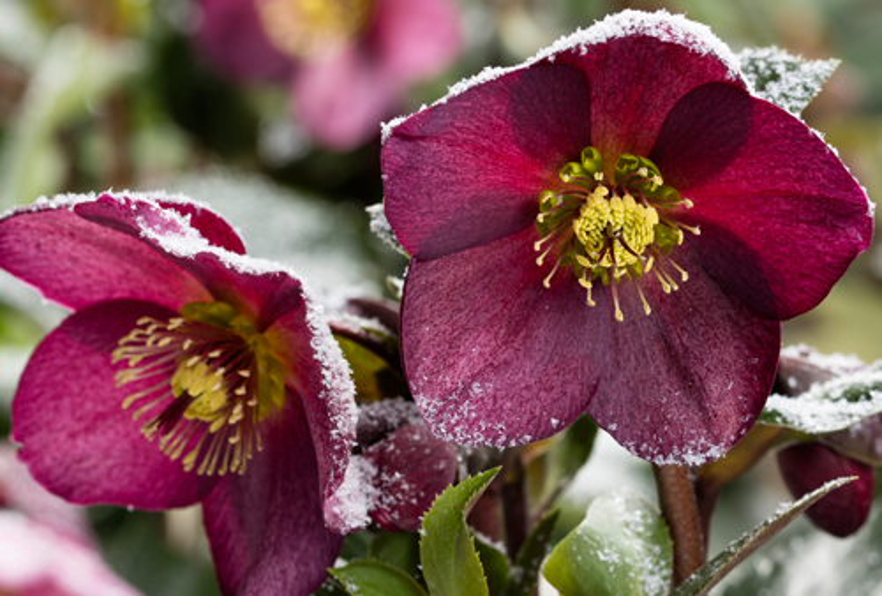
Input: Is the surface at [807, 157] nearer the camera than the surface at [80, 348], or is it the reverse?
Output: The surface at [807, 157]
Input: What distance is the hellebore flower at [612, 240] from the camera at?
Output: 215mm
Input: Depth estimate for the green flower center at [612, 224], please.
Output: 215mm
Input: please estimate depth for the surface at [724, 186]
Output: 204mm
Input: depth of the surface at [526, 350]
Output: 208mm
